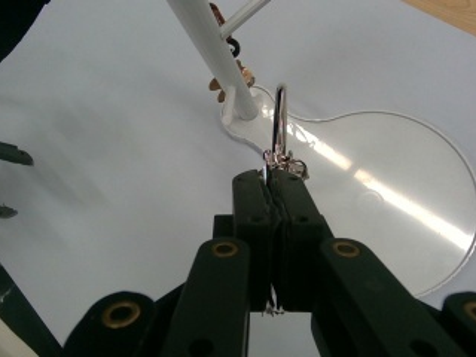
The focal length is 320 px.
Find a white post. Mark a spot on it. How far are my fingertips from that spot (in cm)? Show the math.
Where the fingertips would meet: at (263, 197), depth ≈ 11.2 cm
White post: at (197, 18), depth ≈ 18.4 cm
Ahead = object depth - fingertip depth = 18.4 - 11.2 = 7.2 cm
Right of the fingertips ≈ -3.2 cm
Down from the fingertips ≈ -9.8 cm
Distance = sqrt(ahead^2 + right^2 + down^2) = sqrt(7.2^2 + (-3.2)^2 + (-9.8)^2) = 12.6 cm
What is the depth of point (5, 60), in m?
0.45
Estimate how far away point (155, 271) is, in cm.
33.5
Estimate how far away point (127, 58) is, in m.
0.40
